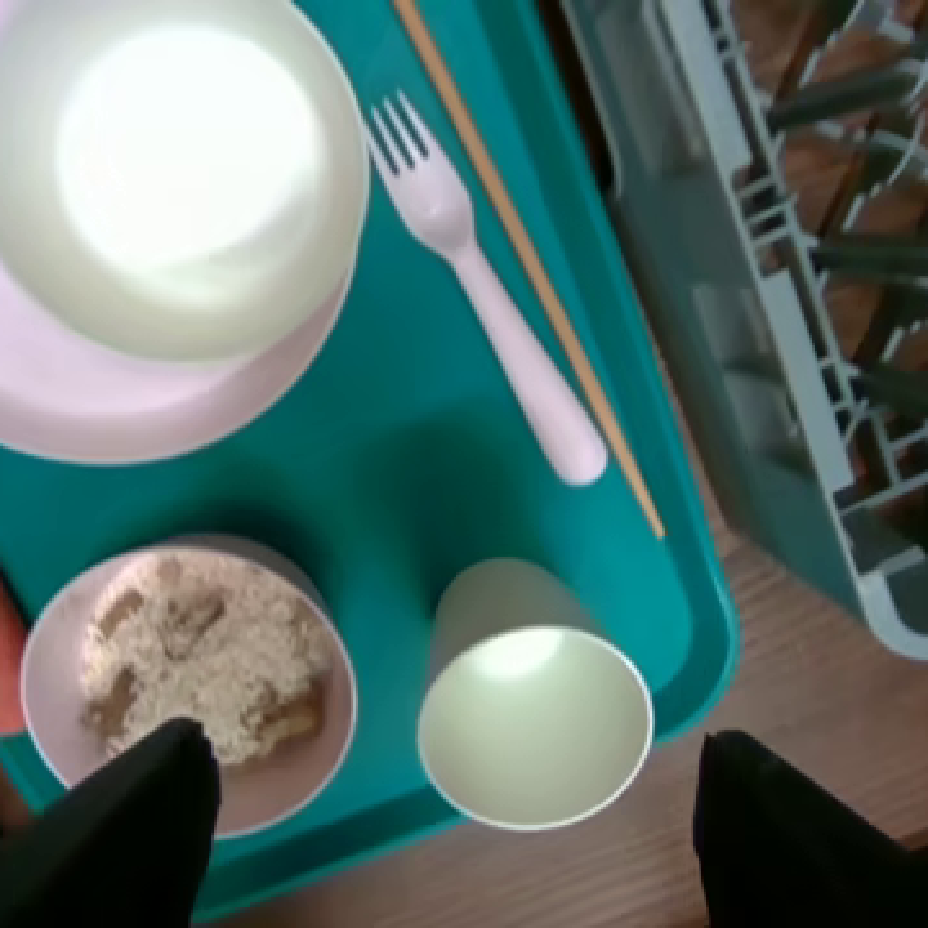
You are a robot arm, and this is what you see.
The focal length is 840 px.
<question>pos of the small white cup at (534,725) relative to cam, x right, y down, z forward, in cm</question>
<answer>(2.7, 9.3, 30.0)</answer>
